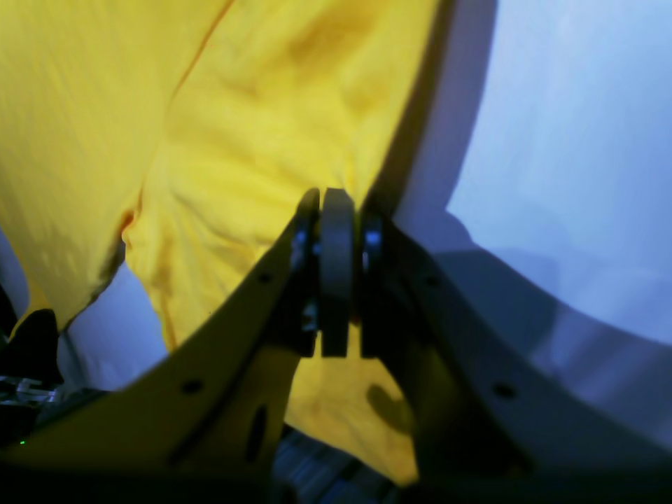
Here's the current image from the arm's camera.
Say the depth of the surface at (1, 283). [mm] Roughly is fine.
747 millimeters
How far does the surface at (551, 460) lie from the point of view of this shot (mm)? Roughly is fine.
46 millimeters
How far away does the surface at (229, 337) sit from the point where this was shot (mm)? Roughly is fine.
69 millimeters
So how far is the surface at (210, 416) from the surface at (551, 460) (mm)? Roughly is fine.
45 millimeters
